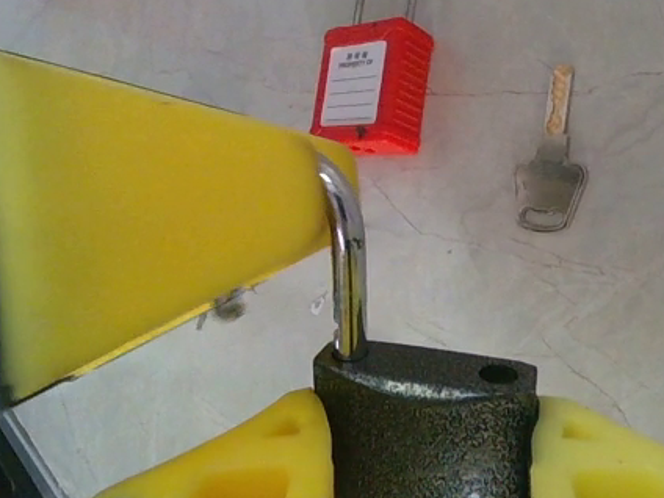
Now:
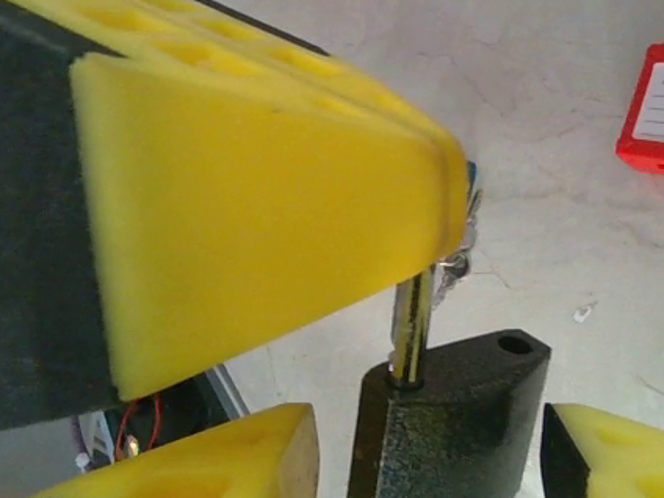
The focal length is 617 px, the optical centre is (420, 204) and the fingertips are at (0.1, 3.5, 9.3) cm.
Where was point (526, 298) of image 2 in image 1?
[272, 300]
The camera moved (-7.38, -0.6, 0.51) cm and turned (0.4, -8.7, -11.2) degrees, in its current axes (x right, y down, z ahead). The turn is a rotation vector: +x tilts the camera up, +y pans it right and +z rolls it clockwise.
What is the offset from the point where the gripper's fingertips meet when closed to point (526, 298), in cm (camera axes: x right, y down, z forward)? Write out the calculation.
Match in image 1: (272, 300)
Lens distortion: small
With the camera's turn undone = (272, 300) rotated by (-0.4, 8.7, 11.2) degrees = (352, 281)
Disparity in x = 352 − 526 = -174 px
Pixels from centre = 352 − 420 = -68 px
Depth = (focal length × move right − pixels from centre × move ahead) / disparity = (617 × (-7.38) − (-68) × 0.51) / (-174) = (-4553.46 − (-34.68)) / (-174) = -4518.78 / (-174) = 26.0 cm
Right of the camera = (x − centre x) × depth / focal length = (526 − 420) × 26.0 / 617 = 4.5 cm
Down from the camera = (y − centre y) × depth / focal length = (298 − 204) × 26.0 / 617 = 4.0 cm
From the fingertips = (right, down, depth) − fingertips = (4.5, 4.0, 26.0) − (0.1, 3.5, 9.3) = (4.4, 0.5, 16.7) cm
If I closed now, would that point be between the fingertips? no
